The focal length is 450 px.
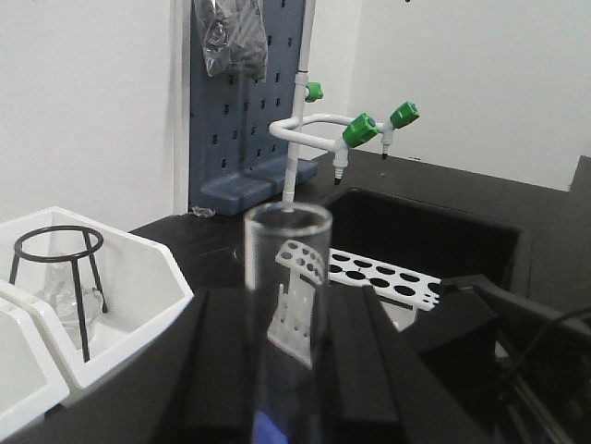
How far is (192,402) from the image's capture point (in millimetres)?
75

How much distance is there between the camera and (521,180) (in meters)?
1.364

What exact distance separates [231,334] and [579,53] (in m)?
1.443

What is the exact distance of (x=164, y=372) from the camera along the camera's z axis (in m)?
0.079

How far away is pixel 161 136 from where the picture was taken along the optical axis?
0.816 meters

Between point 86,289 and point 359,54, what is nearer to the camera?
point 86,289

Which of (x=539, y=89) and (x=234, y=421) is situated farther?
(x=539, y=89)

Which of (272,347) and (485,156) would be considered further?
(485,156)

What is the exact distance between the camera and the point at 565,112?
4.161 feet

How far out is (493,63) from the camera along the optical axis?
1322 millimetres

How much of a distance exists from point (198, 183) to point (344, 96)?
80.8 cm

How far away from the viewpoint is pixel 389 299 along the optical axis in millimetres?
506

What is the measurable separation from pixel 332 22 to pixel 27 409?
48.59 inches

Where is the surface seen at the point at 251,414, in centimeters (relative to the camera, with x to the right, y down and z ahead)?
(-0.5, 3.5, 7.6)

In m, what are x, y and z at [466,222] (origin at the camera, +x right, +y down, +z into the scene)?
(0.402, 0.043, 1.010)

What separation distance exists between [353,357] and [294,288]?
0.064 ft

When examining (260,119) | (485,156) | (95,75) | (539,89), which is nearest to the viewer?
(95,75)

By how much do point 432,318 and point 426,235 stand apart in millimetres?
811

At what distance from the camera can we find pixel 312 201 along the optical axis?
1.042m

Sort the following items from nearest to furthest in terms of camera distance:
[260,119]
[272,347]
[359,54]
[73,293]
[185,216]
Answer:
[272,347] < [73,293] < [185,216] < [260,119] < [359,54]

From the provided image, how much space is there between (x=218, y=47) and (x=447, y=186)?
0.767 metres

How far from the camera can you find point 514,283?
2.490 feet

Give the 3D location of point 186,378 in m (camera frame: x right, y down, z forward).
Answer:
(-0.017, 0.030, 0.079)
